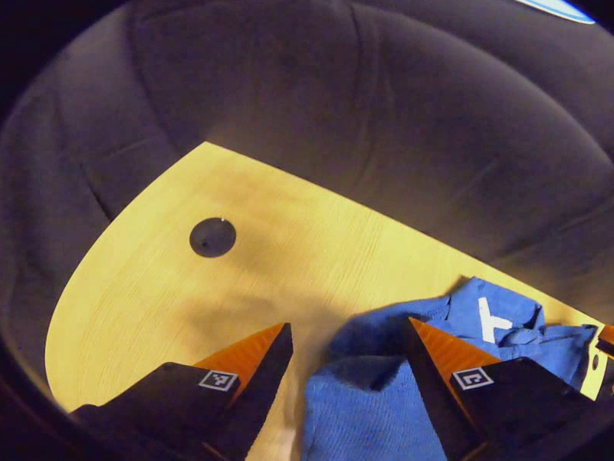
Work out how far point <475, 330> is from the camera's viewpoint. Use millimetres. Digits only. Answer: 223
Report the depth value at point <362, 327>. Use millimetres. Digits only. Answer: 231
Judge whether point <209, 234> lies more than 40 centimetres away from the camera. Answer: Nope
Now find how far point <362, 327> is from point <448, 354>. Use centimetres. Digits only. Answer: 15
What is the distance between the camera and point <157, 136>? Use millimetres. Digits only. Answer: 338
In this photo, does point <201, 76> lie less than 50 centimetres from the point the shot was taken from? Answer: Yep
